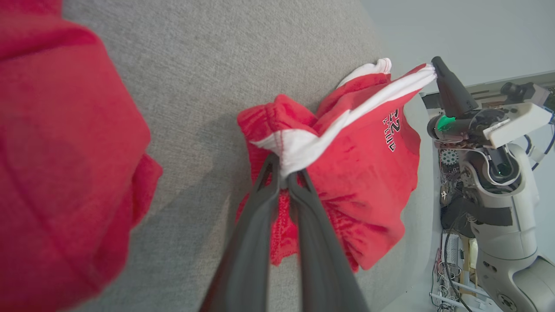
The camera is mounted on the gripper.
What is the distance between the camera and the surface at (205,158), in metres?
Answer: About 0.112 m.
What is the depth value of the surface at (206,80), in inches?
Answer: Around 4.5 in.
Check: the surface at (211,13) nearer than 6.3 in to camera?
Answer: Yep
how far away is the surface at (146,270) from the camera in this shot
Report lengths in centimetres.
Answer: The surface at (146,270) sits about 9.4 cm away.
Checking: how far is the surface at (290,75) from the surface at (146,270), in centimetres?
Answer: Somewhere around 14.7 cm.
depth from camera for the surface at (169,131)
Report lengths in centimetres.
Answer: Maybe 10.0 cm.
